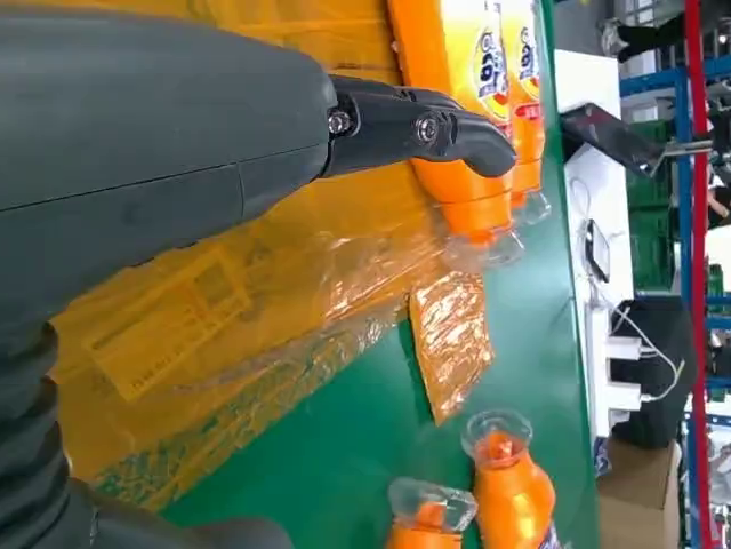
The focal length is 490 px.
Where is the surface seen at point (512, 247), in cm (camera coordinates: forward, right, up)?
(38.2, 11.6, 2.1)

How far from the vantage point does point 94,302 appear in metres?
0.200

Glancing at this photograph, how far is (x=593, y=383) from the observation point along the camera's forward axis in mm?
823

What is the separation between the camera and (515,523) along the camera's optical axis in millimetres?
433

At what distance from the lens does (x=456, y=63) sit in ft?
1.062

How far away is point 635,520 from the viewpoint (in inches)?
32.61

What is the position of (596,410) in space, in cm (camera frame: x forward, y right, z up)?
(83.2, 40.4, -23.7)

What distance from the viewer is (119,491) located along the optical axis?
0.211 m

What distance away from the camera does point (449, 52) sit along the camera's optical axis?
0.320 meters

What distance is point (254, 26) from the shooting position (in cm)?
26.3

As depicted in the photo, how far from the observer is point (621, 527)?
84.5cm
